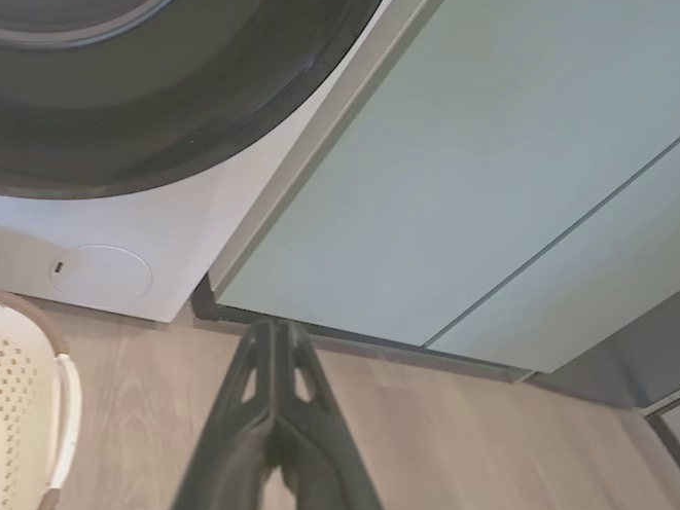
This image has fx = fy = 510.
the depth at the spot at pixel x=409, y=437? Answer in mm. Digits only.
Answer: 851
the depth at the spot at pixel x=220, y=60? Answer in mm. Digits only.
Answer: 359
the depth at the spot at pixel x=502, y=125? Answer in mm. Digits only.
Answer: 544
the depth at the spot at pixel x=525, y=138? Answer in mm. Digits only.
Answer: 566
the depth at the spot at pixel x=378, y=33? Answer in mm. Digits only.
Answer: 425
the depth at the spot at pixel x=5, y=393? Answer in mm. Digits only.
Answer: 440
